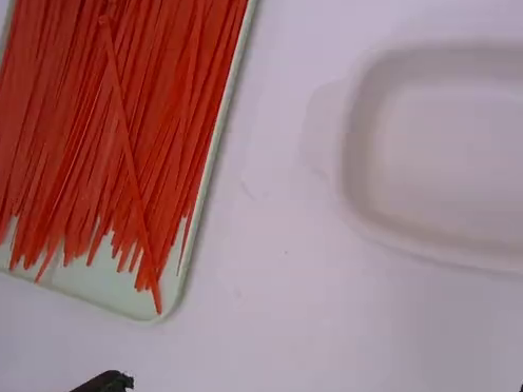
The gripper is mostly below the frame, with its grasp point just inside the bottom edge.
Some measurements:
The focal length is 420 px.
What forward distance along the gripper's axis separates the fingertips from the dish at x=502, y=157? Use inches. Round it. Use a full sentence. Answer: The forward distance from the fingertips along the gripper's axis to the dish at x=502, y=157 is 8 inches.
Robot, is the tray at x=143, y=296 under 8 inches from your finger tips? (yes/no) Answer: No
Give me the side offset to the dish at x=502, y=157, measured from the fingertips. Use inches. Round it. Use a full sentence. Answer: The arm's lateral step to align the jaws with the dish at x=502, y=157 is 5 inches to the right.
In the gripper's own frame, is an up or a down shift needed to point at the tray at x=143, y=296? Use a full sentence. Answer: In the end effector's frame, pointing straight at the tray at x=143, y=296 requires the gripper to move down.
